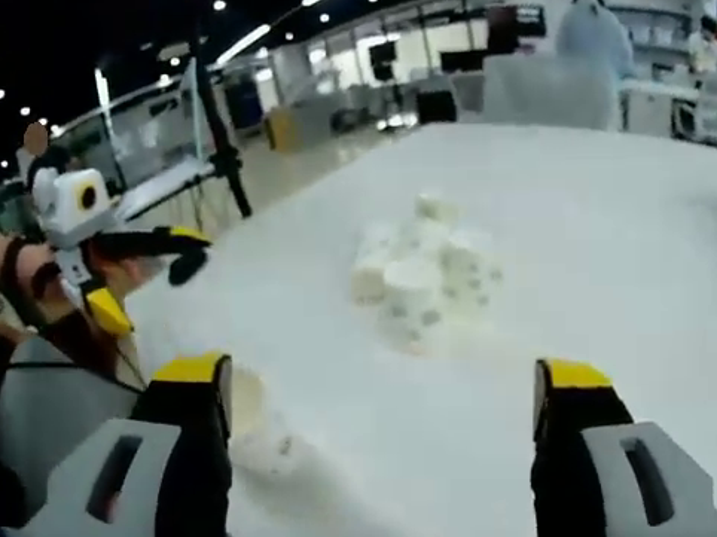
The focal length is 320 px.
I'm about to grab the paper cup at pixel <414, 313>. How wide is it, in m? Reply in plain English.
The true width of the paper cup at pixel <414, 313> is 0.050 m.
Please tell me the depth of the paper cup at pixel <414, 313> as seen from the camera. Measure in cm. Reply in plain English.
From the viewpoint of this photo, the paper cup at pixel <414, 313> is 26.0 cm away.
